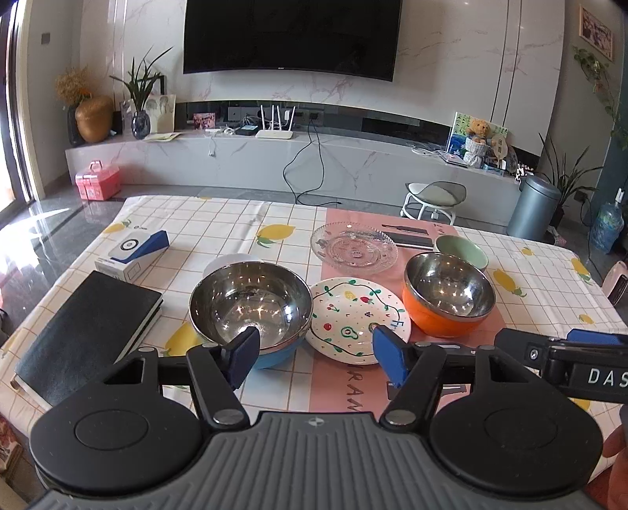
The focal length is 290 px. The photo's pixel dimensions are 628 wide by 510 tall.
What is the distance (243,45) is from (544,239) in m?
2.096

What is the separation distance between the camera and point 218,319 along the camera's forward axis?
11.54 inches

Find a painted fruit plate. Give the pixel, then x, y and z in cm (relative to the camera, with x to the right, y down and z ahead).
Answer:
(356, 317), at (5.3, 7.0, 36.4)

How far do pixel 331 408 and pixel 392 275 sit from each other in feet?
0.802

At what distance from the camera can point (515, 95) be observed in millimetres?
1291

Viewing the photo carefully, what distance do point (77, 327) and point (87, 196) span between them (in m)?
1.700

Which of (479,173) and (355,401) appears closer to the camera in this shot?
(355,401)

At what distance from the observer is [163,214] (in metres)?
0.547

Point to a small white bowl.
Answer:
(228,261)

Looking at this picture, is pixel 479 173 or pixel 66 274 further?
pixel 479 173

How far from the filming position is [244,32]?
119.0 centimetres

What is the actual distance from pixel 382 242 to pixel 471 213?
1.345 m

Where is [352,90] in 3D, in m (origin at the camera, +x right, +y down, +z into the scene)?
(0.210, -0.971, 1.451)

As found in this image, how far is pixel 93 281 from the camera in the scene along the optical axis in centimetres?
32.9

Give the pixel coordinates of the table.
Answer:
(203,220)

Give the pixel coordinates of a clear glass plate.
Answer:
[353, 247]

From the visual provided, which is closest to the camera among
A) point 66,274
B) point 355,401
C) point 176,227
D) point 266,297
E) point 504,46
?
point 355,401

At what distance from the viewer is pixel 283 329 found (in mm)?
302

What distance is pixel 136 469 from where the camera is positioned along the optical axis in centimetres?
3.7

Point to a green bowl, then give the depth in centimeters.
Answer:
(463, 249), 46.4 centimeters

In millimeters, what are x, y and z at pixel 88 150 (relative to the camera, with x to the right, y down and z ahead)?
(-1554, -765, 1458)

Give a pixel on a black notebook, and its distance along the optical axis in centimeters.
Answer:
[86, 325], 27.1 centimeters

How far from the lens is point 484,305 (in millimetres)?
322
